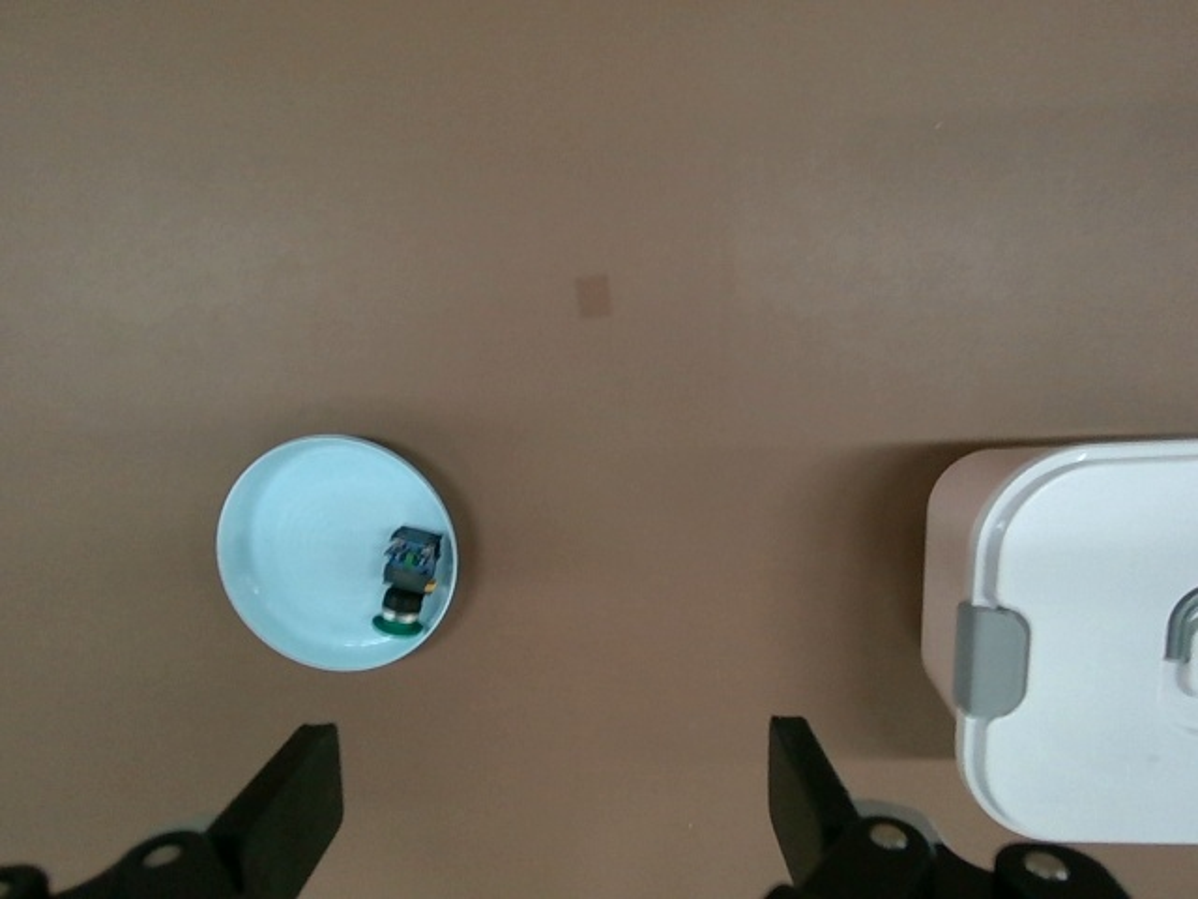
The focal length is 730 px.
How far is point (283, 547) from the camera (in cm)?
56.4
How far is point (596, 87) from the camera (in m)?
0.499
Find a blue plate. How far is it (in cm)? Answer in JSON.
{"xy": [300, 544], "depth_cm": 56.3}
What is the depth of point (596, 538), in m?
0.557
